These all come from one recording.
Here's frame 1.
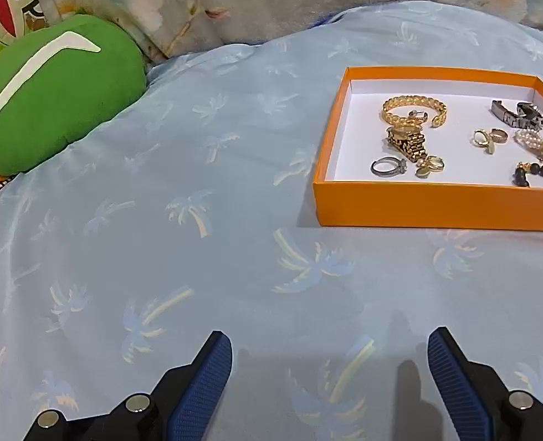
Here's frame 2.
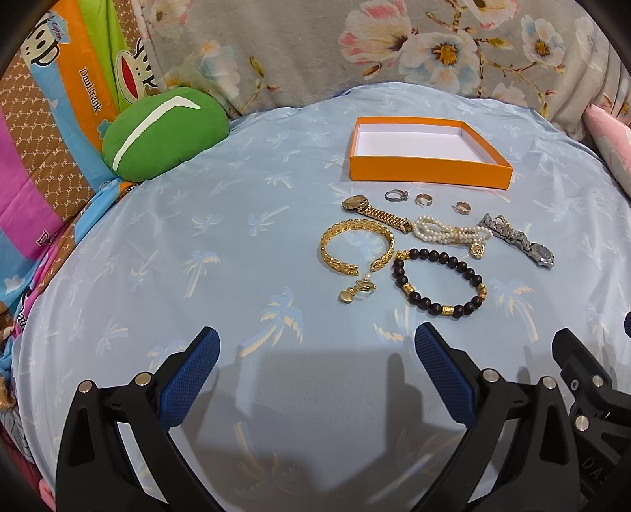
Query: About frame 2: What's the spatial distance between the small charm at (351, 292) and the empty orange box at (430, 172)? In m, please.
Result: 0.178 m.
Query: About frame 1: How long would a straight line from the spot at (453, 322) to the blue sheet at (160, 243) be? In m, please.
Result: 0.180 m.
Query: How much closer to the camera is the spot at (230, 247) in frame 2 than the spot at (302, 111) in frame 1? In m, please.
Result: 0.098 m.
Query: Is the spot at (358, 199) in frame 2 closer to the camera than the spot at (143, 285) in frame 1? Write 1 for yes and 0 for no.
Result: 0
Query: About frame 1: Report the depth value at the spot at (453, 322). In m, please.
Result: 0.130 m.
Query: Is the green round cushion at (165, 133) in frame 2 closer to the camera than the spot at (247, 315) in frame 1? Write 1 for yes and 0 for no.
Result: 0
